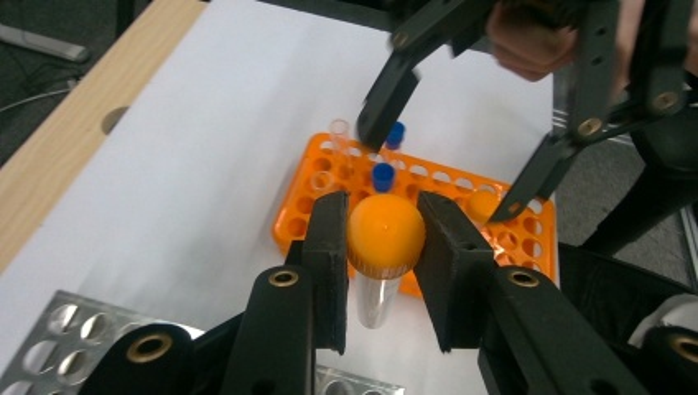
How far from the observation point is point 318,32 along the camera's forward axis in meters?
0.501

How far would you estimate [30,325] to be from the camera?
29.6cm

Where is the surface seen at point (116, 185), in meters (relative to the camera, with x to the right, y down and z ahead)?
(-0.239, -0.013, 0.365)

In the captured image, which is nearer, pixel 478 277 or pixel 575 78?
pixel 478 277

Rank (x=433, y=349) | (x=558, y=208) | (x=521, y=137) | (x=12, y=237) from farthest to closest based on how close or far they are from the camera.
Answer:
(x=558, y=208)
(x=521, y=137)
(x=12, y=237)
(x=433, y=349)

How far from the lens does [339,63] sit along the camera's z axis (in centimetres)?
47.5

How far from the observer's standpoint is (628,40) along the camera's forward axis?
0.391 feet

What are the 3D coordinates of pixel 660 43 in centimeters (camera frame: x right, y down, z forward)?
(10.0, -5.0, 11.4)

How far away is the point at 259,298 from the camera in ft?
0.212

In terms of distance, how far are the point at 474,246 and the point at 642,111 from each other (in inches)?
3.78

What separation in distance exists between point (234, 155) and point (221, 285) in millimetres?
144

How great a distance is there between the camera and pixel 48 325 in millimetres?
231

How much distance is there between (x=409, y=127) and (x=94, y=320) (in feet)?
1.152

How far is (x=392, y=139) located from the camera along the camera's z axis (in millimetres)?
266

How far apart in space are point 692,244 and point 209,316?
151.5 cm

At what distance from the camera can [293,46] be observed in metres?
0.483

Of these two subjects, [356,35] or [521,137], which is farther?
[356,35]
